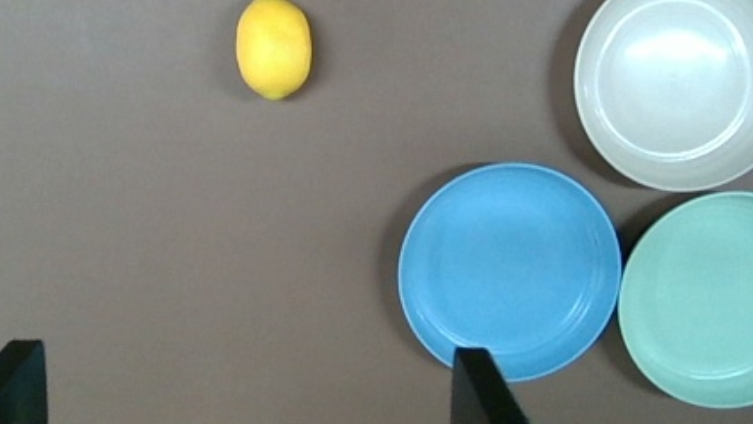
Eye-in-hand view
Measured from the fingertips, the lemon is 41.1 centimeters away.
